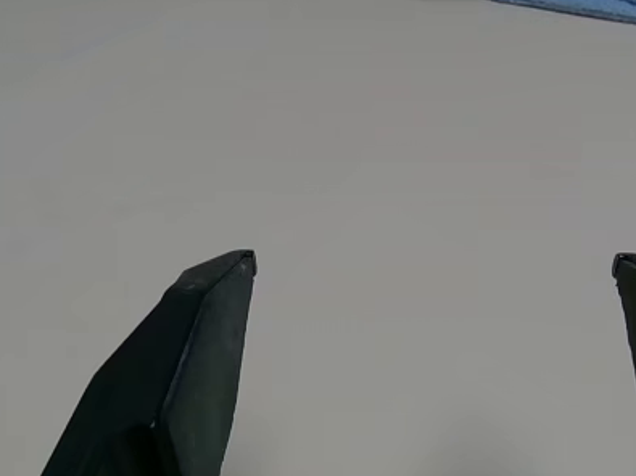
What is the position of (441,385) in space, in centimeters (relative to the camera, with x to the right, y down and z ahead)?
(4.6, 5.4, 23.4)

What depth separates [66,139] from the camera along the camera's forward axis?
1.287 ft

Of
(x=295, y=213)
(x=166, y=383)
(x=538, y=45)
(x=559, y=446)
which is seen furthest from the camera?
(x=538, y=45)

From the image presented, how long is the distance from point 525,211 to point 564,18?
284mm

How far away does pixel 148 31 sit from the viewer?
525mm

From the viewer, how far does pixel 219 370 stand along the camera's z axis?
101 millimetres

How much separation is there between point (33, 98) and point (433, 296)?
1.032 ft

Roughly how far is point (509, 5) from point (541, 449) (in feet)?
1.446

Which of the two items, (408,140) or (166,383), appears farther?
(408,140)

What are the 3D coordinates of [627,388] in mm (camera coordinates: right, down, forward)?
(114, 56, 227)

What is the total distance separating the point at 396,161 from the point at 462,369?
0.148 meters

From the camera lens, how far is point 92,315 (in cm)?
27.6

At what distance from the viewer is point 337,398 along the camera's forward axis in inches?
9.23

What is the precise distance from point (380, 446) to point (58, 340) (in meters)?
0.137

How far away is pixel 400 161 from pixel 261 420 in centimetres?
17.7

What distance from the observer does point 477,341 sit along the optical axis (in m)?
0.248

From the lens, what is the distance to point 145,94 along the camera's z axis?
436mm

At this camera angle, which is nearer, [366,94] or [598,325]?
[598,325]

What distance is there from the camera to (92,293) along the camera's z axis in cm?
28.6

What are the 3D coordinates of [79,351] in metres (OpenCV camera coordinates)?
(-0.093, 0.044, 0.261)

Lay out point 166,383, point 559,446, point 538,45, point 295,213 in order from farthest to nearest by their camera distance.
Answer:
point 538,45 > point 295,213 > point 559,446 > point 166,383

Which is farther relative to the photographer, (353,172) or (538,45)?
(538,45)

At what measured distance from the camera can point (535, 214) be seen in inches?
12.11
